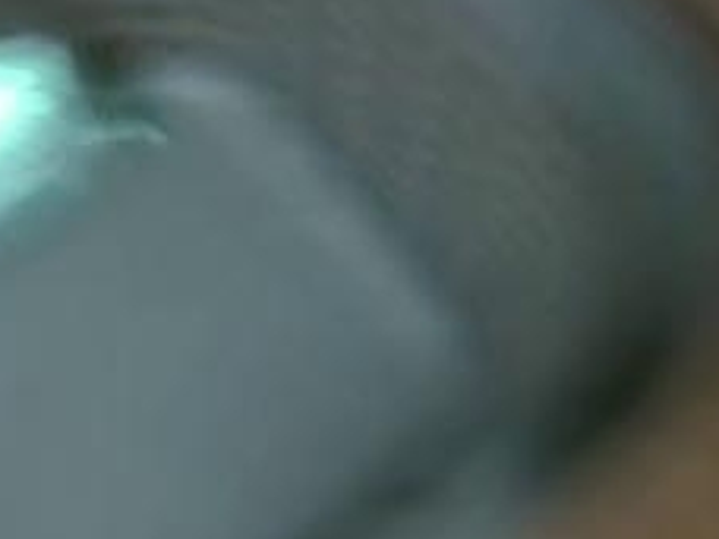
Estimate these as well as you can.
- the depth at the point at (83, 471)?
[A] 93.1 centimetres
[B] 47.4 centimetres
- B
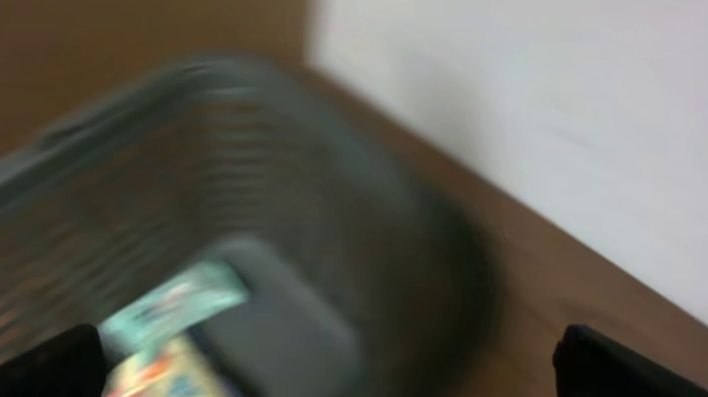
- the depth at the point at (610, 232)?
[A] 61.2 centimetres
[B] 28.8 centimetres
[C] 6.4 centimetres
[D] 13.6 centimetres
- A
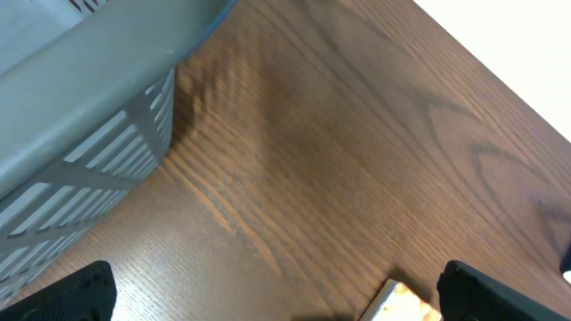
- the depth at the point at (461, 181)?
[A] 18.0 centimetres
[B] 38.8 centimetres
- B
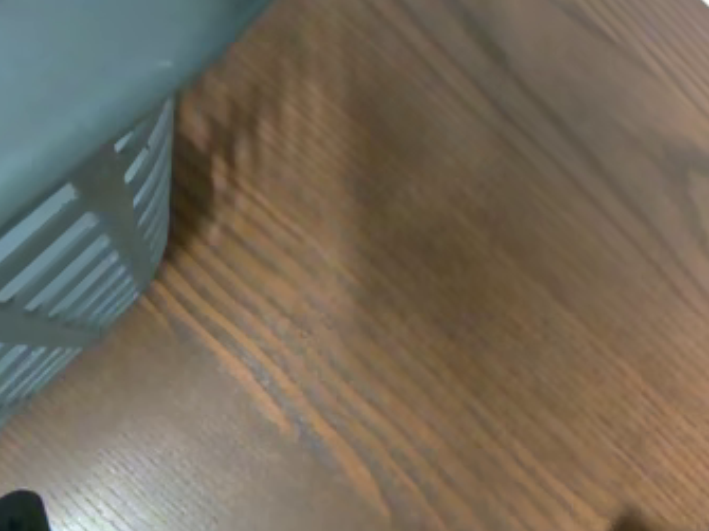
- the depth at the point at (58, 417)?
[A] 98.2 centimetres
[B] 55.4 centimetres
[C] 31.2 centimetres
[D] 17.6 centimetres
- C
